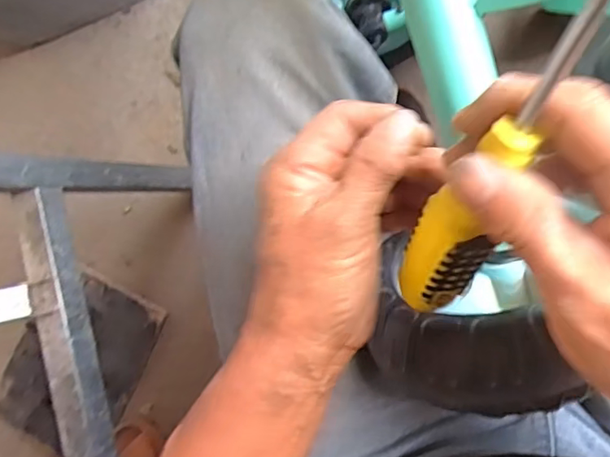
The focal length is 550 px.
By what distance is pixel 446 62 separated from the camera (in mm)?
273

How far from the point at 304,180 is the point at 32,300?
39.2 centimetres

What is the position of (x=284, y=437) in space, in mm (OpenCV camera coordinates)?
(-6, 95, 264)

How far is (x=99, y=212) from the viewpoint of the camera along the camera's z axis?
2.988 ft

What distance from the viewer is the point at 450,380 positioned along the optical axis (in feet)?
0.885

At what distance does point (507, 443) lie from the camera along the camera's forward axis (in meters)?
0.322

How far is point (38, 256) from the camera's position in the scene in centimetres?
55.7

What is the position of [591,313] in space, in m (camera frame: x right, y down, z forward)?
(0.085, 0.025, 0.149)

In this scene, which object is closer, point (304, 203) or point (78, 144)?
point (304, 203)

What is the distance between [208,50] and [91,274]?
650mm

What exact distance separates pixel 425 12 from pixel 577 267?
0.168m

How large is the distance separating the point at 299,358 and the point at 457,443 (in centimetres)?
16.1

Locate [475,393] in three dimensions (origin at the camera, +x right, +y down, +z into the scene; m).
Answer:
(0.085, 0.081, 0.261)

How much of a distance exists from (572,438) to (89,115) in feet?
2.729

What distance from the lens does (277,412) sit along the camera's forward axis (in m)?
0.256

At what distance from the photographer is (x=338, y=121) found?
255mm

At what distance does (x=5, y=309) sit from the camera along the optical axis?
1.762ft

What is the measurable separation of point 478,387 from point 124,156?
79.2cm

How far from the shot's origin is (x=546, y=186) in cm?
16.0
